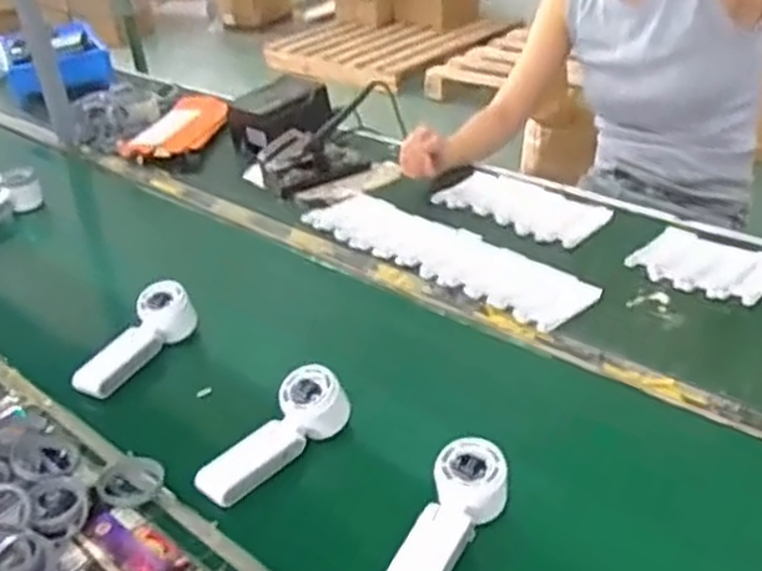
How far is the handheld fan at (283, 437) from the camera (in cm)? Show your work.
Endpoints: (338, 379), (213, 504)
True span: about 16.5 cm
Span in the image = sqrt((338 - 213)^2 + (504 - 379)^2) = 177 px
Focal length: about 850 px
Depth = focal length * true span / span in the image = 850 * 16.5 / 177 = 79.2 cm
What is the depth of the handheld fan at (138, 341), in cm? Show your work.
Endpoints: (70, 384), (188, 295)
True span: about 17.1 cm
Span in the image = sqrt((188 - 70)^2 + (384 - 295)^2) = 148 px
Depth = focal length * true span / span in the image = 850 * 17.1 / 148 = 98.2 cm
